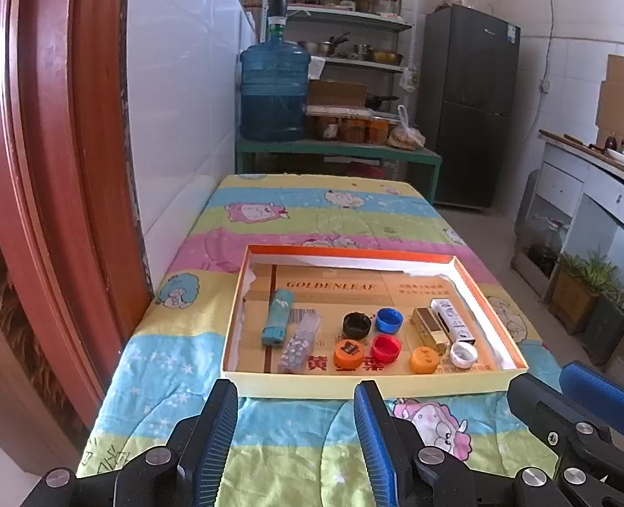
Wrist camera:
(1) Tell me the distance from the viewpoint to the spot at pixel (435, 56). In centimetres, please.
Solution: 203.2 cm
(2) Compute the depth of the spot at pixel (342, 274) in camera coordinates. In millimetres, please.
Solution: 477 mm
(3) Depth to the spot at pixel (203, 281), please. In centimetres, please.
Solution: 44.0 cm
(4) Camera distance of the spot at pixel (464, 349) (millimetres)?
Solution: 350 mm
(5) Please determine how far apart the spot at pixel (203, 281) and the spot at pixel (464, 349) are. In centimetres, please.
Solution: 33.1 cm
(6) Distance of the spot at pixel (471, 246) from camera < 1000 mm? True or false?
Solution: false
